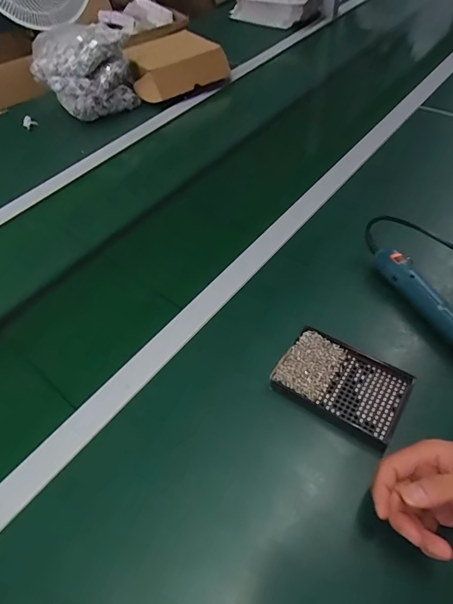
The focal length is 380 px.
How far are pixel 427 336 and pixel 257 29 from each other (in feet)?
4.087

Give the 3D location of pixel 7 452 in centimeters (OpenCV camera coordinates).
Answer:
(-26.7, 18.2, 45.9)

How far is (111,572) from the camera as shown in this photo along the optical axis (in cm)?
45.0

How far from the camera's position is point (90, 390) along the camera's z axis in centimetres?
50.2

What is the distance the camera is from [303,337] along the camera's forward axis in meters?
0.462

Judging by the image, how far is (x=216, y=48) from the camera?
0.878 meters

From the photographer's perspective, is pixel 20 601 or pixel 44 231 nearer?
pixel 20 601

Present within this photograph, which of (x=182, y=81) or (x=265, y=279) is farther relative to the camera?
(x=182, y=81)

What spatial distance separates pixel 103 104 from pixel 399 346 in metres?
0.788

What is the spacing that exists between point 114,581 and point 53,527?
3.77 inches

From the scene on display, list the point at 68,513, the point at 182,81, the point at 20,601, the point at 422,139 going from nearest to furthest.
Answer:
the point at 20,601, the point at 68,513, the point at 422,139, the point at 182,81

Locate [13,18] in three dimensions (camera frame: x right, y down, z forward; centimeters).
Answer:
(-60.9, -80.9, 108.0)

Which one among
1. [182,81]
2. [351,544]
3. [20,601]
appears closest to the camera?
[351,544]

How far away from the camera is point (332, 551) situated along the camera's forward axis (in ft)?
1.183

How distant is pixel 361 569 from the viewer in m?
0.351

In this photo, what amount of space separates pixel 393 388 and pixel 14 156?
925mm

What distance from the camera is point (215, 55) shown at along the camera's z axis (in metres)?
0.892

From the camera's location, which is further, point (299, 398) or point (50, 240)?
point (50, 240)

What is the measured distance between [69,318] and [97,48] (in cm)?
62.3

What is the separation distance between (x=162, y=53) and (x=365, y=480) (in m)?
1.062

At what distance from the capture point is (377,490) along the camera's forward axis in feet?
1.068

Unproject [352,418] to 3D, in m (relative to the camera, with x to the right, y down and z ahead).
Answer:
(0.137, 0.126, 0.409)

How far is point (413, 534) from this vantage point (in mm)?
302
